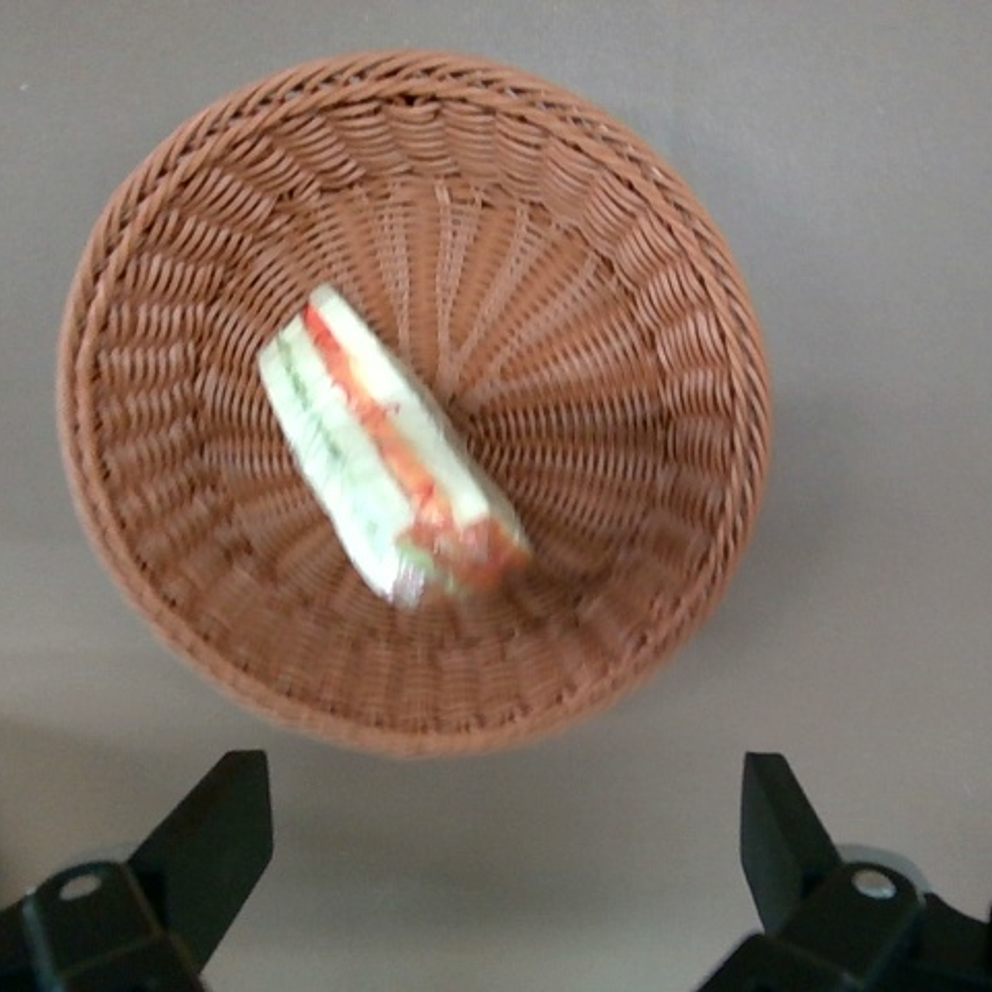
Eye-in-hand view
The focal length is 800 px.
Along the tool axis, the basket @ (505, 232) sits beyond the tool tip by 212mm.
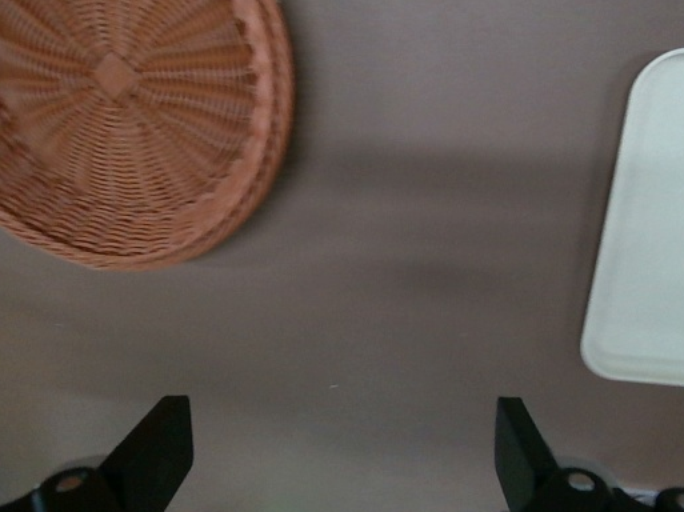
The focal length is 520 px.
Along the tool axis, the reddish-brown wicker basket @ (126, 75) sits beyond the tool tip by 264mm.
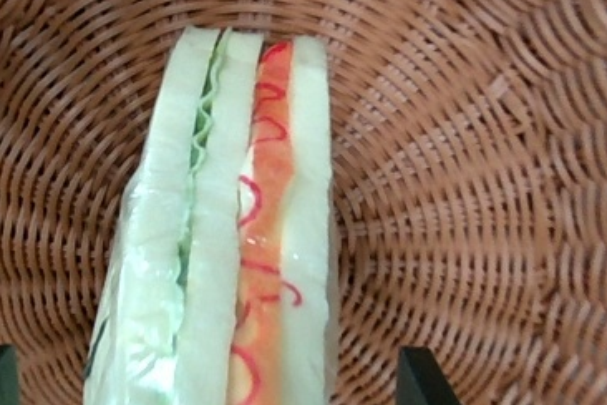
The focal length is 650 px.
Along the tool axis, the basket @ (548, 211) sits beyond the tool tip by 65mm.
